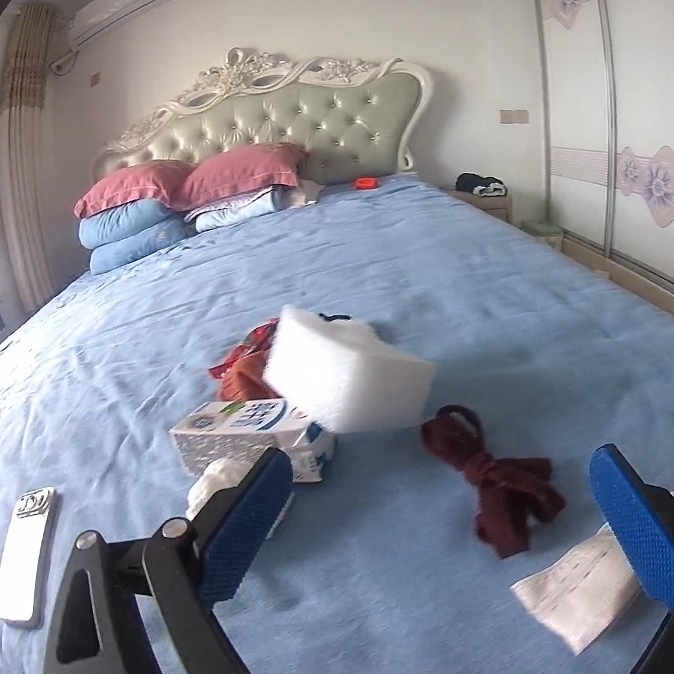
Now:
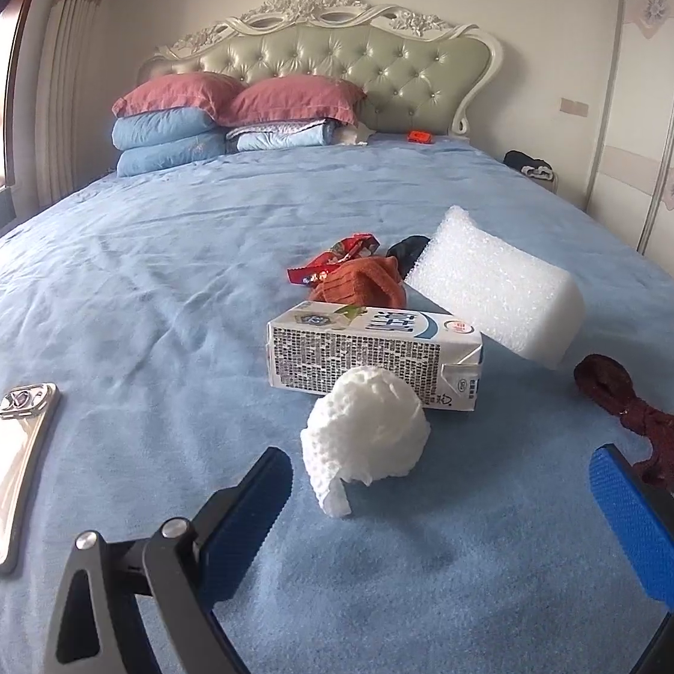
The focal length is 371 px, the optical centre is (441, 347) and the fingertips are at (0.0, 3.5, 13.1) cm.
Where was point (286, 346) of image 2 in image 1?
[184, 446]
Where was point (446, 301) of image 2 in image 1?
[286, 392]
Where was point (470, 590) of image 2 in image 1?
[304, 625]
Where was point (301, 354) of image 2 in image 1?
[194, 451]
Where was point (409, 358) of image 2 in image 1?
[258, 446]
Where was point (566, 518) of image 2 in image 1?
[391, 572]
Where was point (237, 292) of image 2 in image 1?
[176, 393]
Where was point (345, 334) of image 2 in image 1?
[215, 433]
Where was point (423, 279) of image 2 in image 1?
[271, 374]
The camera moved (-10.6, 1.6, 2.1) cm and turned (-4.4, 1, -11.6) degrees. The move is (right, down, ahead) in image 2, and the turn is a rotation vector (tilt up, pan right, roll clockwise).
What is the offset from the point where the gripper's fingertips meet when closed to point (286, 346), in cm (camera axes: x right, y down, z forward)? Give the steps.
In image 1: (184, 446)
Lens distortion: too large to triangulate
Depth by eye ≈ 17.8 cm
Right of the camera ≈ -7.9 cm
Down from the camera ≈ 0.0 cm
Offset = (right, down, depth) - fingertips = (-7.9, 0.0, 17.8) - (0.0, 3.5, 13.1) = (-7.9, -3.5, 4.7) cm
Between the fingers? no
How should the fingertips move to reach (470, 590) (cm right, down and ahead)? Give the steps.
In image 1: (304, 625)
Lens distortion: too large to triangulate
Depth by eye ≈ 12.1 cm
Right of the camera ≈ 1.1 cm
Down from the camera ≈ 9.4 cm
Offset = (right, down, depth) - fingertips = (1.1, 9.4, 12.1) - (0.0, 3.5, 13.1) = (1.1, 5.9, -1.0) cm
Between the fingers? no
